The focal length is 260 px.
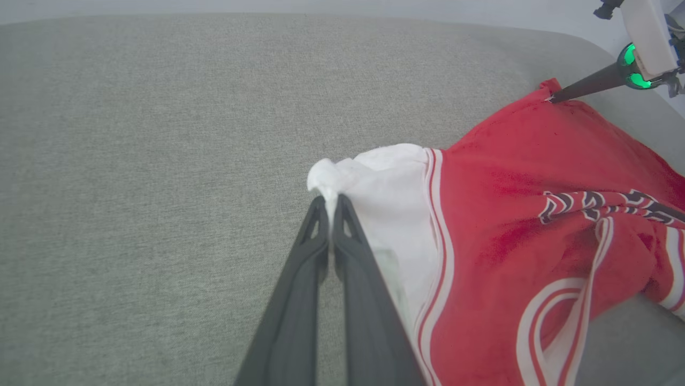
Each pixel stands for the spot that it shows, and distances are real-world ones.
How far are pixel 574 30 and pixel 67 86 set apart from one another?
1.107 metres

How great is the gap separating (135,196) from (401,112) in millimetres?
233

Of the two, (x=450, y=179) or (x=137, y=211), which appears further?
(x=450, y=179)

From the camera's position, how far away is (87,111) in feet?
0.688

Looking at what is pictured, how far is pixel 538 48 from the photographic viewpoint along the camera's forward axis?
0.403 metres

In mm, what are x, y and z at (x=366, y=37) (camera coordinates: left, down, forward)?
(-34, -189, 331)

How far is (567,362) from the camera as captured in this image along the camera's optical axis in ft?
0.540

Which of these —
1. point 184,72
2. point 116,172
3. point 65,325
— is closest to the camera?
point 65,325

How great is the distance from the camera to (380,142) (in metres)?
0.235

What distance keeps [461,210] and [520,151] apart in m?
0.111

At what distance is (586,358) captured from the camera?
0.179 meters

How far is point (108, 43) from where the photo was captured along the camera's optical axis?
0.266m

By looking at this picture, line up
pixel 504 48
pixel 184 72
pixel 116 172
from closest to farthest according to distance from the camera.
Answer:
pixel 116 172
pixel 184 72
pixel 504 48

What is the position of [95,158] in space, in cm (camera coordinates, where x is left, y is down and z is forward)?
(18.3, -2.0, 18.8)

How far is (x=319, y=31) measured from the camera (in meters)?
0.326

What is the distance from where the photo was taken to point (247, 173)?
0.653 ft

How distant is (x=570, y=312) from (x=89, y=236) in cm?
34.5

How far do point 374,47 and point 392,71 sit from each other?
1.93 inches

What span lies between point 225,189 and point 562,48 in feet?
1.899

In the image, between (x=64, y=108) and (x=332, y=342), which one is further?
(x=64, y=108)

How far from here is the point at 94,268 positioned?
15.3 centimetres

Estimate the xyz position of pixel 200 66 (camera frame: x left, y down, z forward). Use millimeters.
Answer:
(140, -118, 257)

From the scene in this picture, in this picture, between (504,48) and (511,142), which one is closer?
(511,142)
